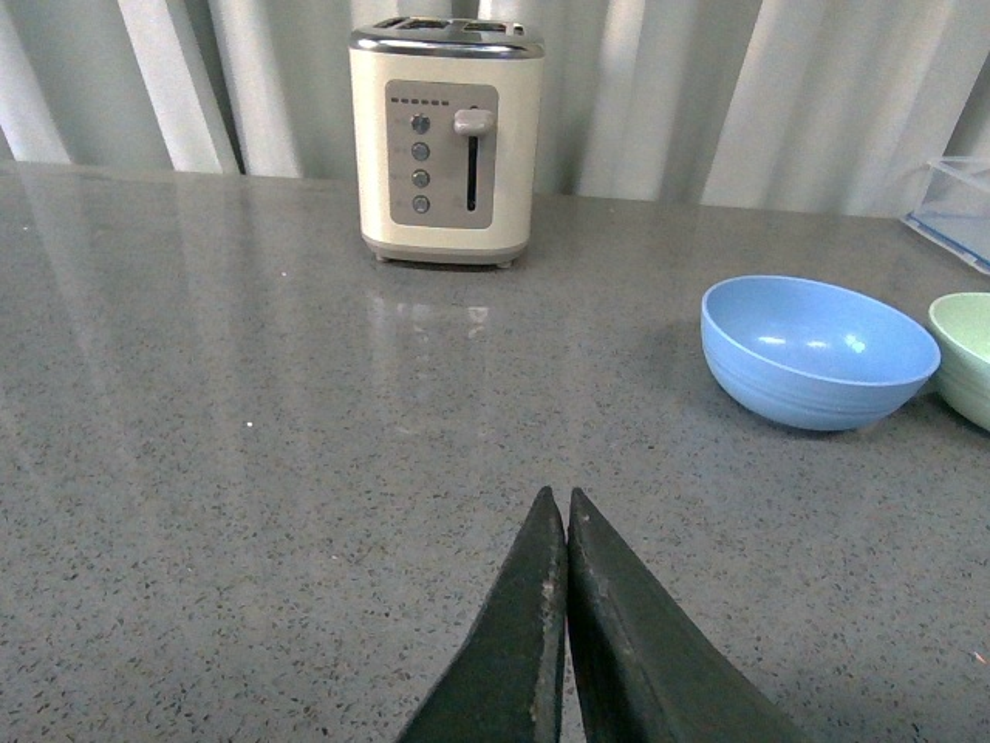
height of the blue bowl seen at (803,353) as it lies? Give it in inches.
2.2 inches.
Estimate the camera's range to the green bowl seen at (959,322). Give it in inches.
16.4 inches.
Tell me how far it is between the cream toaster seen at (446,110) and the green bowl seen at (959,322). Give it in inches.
15.4 inches.
